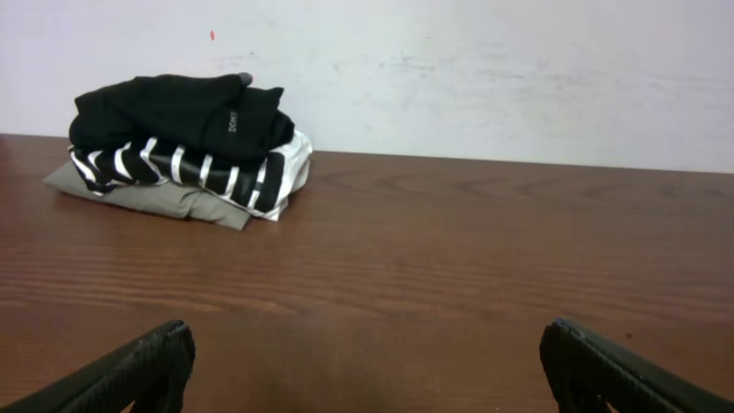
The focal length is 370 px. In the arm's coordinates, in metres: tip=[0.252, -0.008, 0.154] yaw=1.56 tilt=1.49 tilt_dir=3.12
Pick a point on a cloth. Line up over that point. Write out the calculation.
Cloth: pixel (174, 201)
Where the gripper would land: below the picture
Error right in the picture ≈ -0.196 m
Error up in the picture ≈ 0.280 m
Picture right, in the arm's axes = (cos(yaw), sin(yaw)) = (cos(1.56), sin(1.56)) = (0.011, 1.000)
Picture up, in the arm's axes = (-sin(yaw), cos(yaw)) = (-1.000, 0.011)
Move = error right × picture right + error up × picture up = -0.196 × (0.011, 1.000) + 0.280 × (-1.000, 0.011) = (-0.282, -0.193) m
Target = tip + move = (0.252, -0.008) + (-0.282, -0.193) = (-0.030, -0.201) m
Distance to move = √((-0.282)² + (-0.193)²) = 0.342 m
Lined up before the move (within 0.02 m)? 0.342 ≥ 0.02, so no
